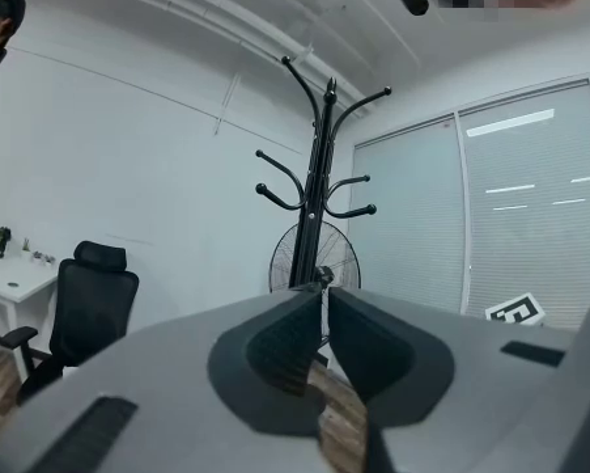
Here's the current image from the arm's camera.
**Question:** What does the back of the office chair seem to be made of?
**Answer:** The chair's back seems to be made of dark mesh fabric.

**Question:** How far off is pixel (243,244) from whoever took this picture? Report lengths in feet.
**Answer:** 5.4 feet

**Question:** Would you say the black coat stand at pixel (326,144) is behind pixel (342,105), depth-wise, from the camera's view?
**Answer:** No

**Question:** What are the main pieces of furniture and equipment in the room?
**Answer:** Coat stand, fan, office chair, white desk

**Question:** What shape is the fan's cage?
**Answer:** Round

